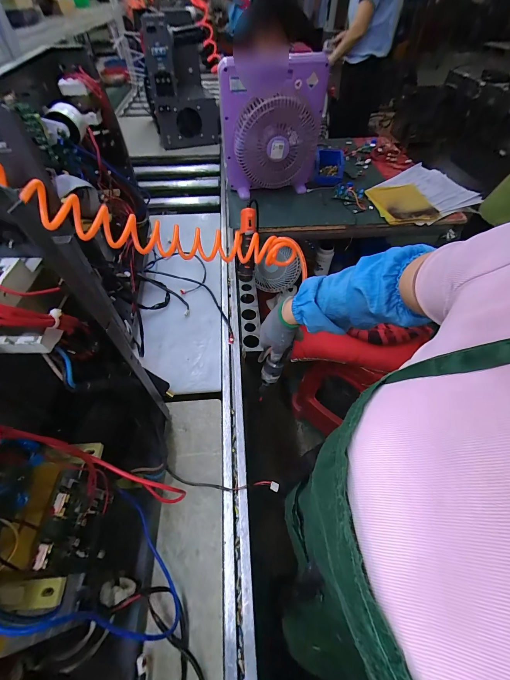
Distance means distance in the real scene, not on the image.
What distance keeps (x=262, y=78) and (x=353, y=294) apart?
0.699 metres

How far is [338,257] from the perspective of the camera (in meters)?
1.221

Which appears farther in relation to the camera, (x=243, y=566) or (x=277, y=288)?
(x=277, y=288)

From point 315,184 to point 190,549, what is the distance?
1105 millimetres

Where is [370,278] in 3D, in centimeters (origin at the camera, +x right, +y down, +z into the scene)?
(15.9, -8.4, 38.8)

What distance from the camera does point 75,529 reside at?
1.045ft

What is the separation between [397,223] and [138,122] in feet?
4.429

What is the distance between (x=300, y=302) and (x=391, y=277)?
13.9 cm

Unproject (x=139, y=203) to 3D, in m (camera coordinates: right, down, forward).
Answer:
(-0.320, -0.378, 0.783)

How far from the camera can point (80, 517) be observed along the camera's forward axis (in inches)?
12.75

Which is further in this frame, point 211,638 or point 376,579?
point 211,638

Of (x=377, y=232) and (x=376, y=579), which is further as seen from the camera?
(x=377, y=232)

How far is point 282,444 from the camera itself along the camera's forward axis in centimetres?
124.1

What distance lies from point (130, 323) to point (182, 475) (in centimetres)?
37.4

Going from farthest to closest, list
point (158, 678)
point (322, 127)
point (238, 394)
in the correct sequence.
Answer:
point (322, 127) → point (238, 394) → point (158, 678)

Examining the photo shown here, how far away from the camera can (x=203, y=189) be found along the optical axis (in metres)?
1.147

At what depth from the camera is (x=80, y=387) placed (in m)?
0.306

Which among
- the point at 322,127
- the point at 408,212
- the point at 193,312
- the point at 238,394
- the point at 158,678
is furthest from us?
the point at 322,127

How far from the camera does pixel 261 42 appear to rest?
49.88 inches

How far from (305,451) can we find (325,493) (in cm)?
101.5

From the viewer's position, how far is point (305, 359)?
2.977 feet

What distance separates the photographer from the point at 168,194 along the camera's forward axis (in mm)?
1150

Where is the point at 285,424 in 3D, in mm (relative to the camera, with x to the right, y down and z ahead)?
(139, 379, 1273)
